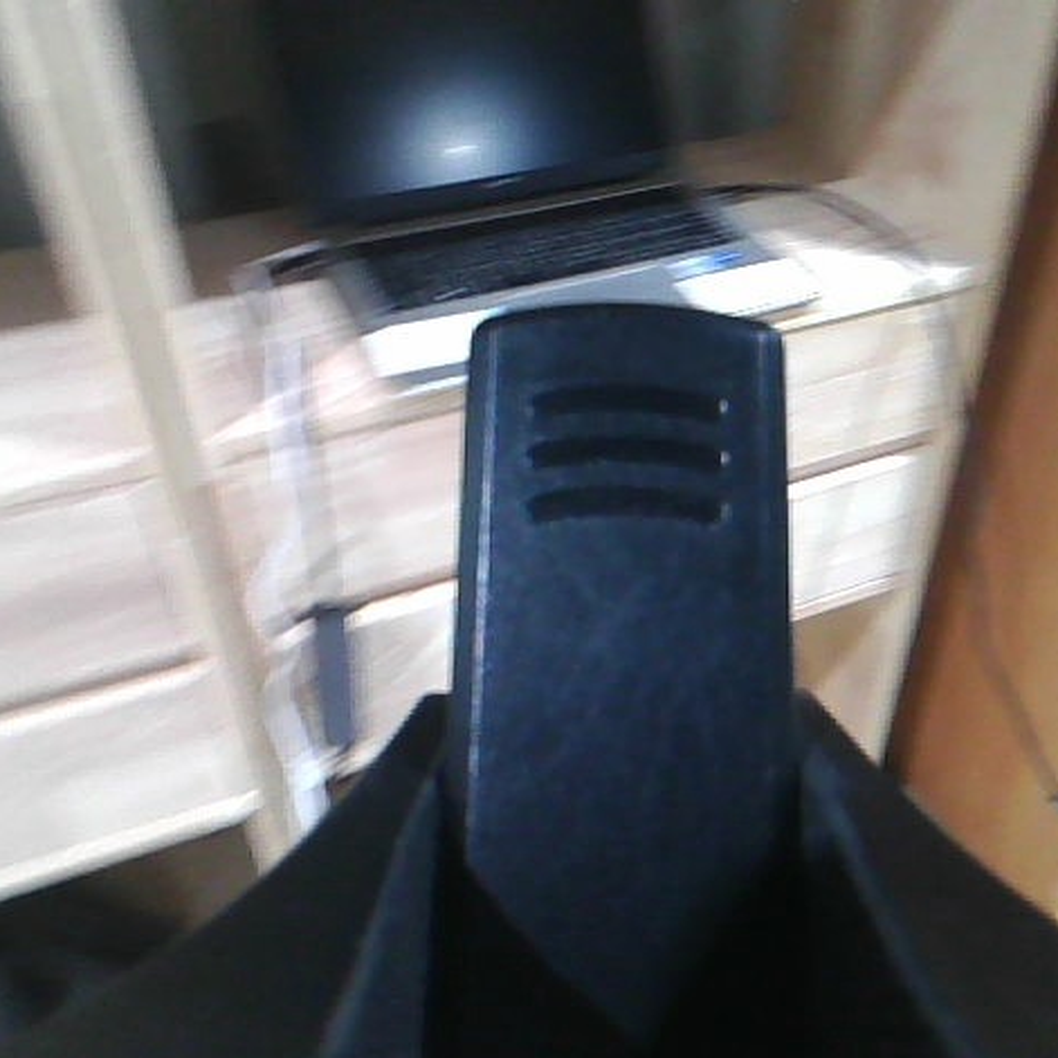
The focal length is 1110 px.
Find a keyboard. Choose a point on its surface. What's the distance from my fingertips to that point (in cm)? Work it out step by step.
Where the fingertips would meet: at (618, 767), depth ≈ 12.0 cm
Keyboard: at (549, 245), depth ≈ 79.0 cm
Forward = object depth − fingertip depth = 79.0 − 12.0 = 67.0 cm
Right of the fingertips ≈ -4.8 cm
Down from the fingertips ≈ -20.5 cm
Total distance = √(forward² + right² + down²) = √(67.0² + (-4.8)² + (-20.5)²) = 70.2 cm
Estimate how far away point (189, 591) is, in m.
0.667
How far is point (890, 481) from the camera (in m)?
0.902
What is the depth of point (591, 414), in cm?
11.0
